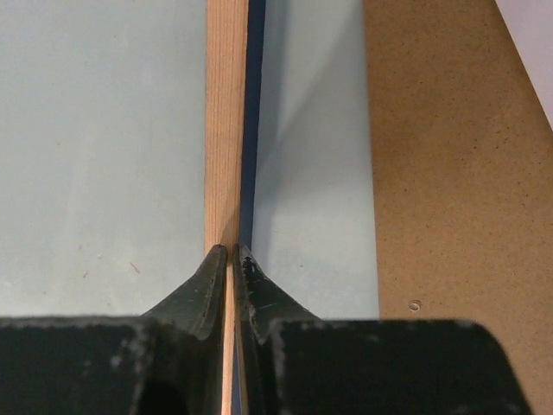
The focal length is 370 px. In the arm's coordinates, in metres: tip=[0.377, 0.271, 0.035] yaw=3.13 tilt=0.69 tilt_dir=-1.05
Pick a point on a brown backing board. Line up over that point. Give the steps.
Brown backing board: at (486, 229)
Going straight down, the gripper lands at: (244, 237)
Error right in the image ≈ 0.089 m
Error up in the image ≈ 0.016 m
Image right, in the arm's axes = (cos(yaw), sin(yaw)) = (cos(3.13), sin(3.13)) = (-1.000, 0.012)
Image up, in the arm's axes = (-sin(yaw), cos(yaw)) = (-0.012, -1.000)
Move = error right × image right + error up × image up = 0.089 × (-1.000, 0.012) + 0.016 × (-0.012, -1.000) = (-0.089, -0.015) m
New position = tip + move = (0.377, 0.271) + (-0.089, -0.015) = (0.288, 0.256) m
Distance to move = √((-0.089)² + (-0.015)²) = 0.090 m
Already lined up (within 0.02 m)? 0.090 ≥ 0.02, so no
